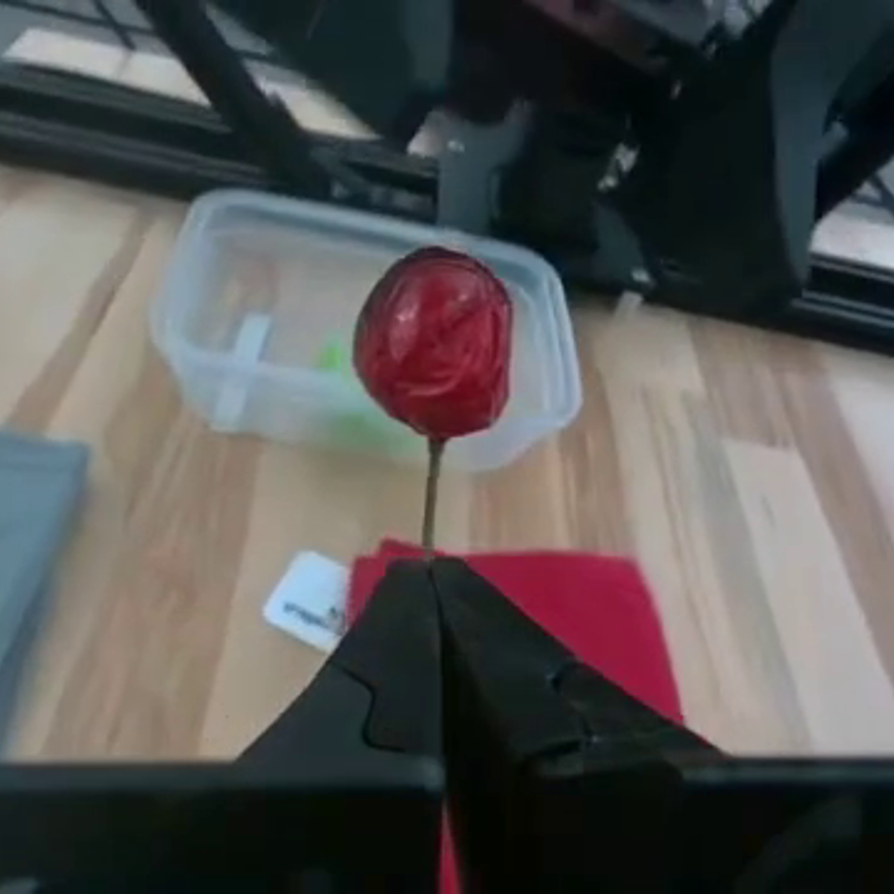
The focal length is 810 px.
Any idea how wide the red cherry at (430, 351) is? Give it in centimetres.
2.0 centimetres.
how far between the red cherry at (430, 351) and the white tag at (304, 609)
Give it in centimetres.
20.9 centimetres.
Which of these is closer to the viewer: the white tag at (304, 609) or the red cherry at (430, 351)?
The red cherry.
